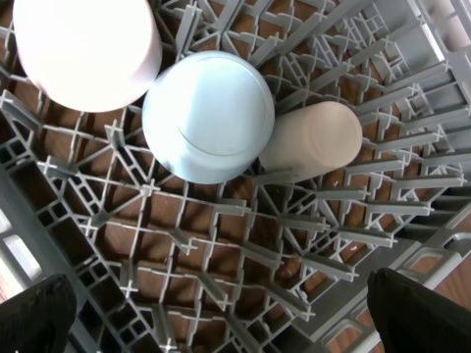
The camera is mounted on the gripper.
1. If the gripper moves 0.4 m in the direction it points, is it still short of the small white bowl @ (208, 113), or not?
No
